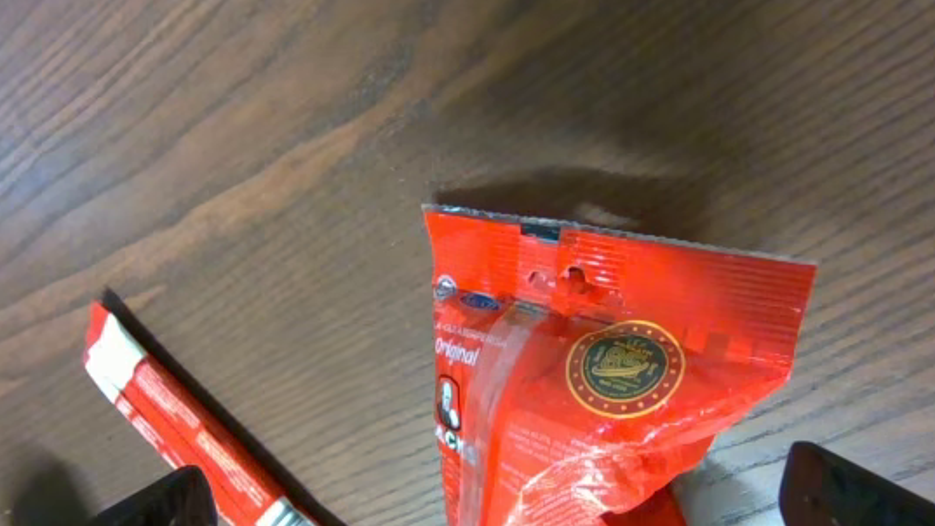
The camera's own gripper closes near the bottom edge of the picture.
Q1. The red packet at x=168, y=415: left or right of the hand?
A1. left

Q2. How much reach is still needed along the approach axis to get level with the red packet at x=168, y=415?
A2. approximately 11.9 centimetres

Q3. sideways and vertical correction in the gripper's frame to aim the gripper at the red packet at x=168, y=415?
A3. left by 13.1 centimetres, then down by 7.1 centimetres

